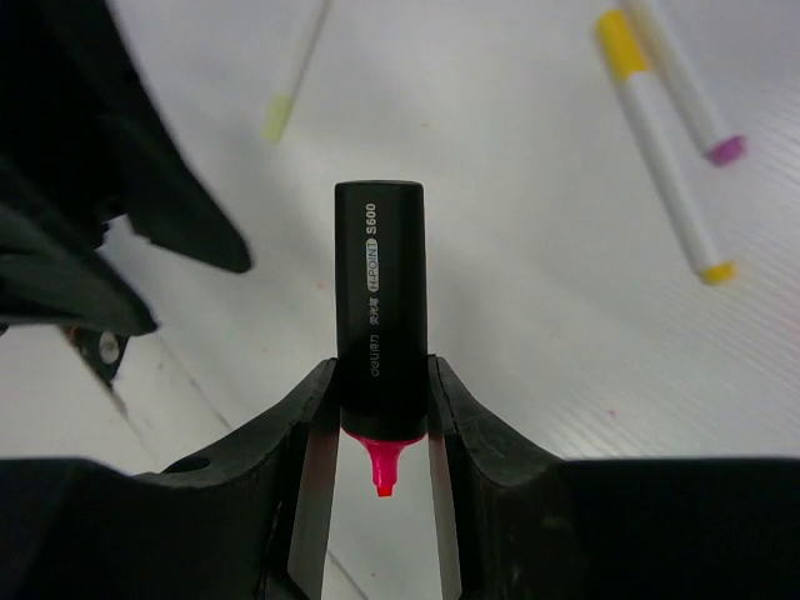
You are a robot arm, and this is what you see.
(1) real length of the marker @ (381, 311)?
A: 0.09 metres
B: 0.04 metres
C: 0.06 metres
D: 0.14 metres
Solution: A
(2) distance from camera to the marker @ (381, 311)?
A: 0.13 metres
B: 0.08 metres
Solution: A
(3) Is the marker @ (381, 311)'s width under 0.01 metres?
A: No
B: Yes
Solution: A
